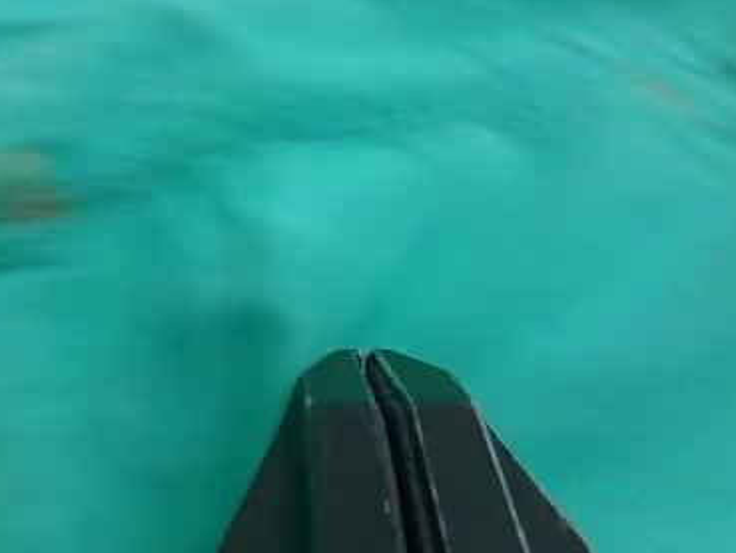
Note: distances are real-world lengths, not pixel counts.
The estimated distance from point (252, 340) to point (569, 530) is 2 in.
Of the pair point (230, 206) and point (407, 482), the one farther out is point (230, 206).
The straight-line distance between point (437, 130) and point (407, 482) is 3 in.
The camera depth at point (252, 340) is 4 in.
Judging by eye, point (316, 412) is 3 in from the camera.
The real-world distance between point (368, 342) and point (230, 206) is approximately 1 in.
